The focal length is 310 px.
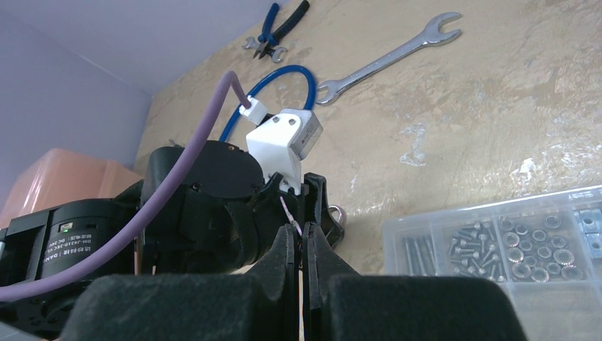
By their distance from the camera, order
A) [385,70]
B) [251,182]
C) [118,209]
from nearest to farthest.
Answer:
[251,182]
[118,209]
[385,70]

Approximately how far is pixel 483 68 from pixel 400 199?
0.181m

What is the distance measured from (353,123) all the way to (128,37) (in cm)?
68.3

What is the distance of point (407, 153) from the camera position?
0.375m

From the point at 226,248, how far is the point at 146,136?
78.3 centimetres

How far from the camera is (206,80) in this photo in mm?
772

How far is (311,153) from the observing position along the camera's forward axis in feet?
1.535

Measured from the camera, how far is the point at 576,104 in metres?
0.290

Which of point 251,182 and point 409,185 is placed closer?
point 251,182

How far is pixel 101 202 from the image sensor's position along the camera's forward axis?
218mm

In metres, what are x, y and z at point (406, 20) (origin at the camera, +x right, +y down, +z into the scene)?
(0.148, -0.229, 0.454)

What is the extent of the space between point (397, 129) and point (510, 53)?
0.484 feet

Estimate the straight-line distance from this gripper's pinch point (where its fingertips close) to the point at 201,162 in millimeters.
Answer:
87

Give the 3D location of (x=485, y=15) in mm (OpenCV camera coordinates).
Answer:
(223, -197, 379)

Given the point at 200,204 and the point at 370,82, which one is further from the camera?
the point at 370,82

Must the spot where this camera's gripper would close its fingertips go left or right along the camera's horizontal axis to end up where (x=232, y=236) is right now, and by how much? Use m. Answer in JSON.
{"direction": "left", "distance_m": 0.049}

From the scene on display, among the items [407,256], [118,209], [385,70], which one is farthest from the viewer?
[385,70]

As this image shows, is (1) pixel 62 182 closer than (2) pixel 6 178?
Yes

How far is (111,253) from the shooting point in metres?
0.176

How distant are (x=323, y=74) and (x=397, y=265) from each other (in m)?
0.333

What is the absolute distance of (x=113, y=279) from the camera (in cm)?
3.4

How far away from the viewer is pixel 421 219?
0.330 metres

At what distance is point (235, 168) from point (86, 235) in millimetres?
105

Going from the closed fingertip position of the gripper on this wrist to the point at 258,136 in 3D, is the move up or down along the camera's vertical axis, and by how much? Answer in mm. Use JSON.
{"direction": "up", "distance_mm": 60}

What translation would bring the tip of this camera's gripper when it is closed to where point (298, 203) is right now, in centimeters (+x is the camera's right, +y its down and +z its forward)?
(-0.5, 0.0, 13.0)

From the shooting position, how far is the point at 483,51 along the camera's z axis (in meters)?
0.364

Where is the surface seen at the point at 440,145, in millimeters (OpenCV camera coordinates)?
(154, -33, 353)
